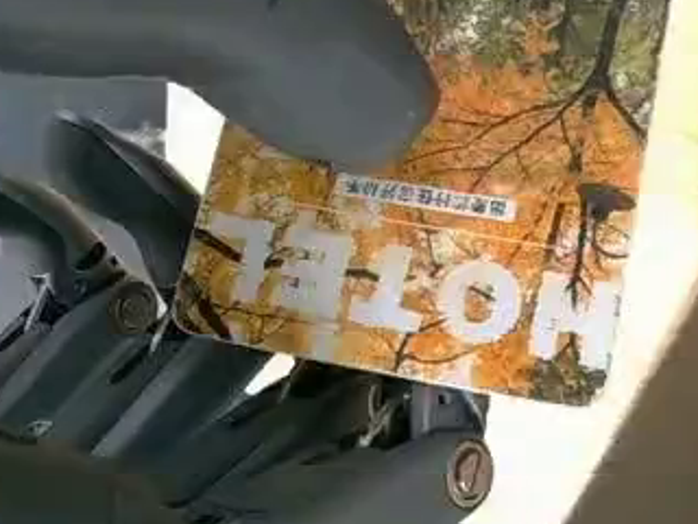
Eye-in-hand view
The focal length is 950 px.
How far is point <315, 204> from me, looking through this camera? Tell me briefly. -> Maybe 12.4 cm.
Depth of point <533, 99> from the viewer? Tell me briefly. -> Roughly 11.9 cm from the viewpoint.
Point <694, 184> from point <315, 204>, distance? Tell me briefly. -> About 27.0 cm.
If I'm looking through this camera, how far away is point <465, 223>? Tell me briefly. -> 11.9 cm, roughly.
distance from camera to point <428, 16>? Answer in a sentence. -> I'd say 12.4 cm.
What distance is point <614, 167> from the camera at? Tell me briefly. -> Estimated at 11.6 cm.
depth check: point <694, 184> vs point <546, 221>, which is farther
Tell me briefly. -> Farther: point <694, 184>
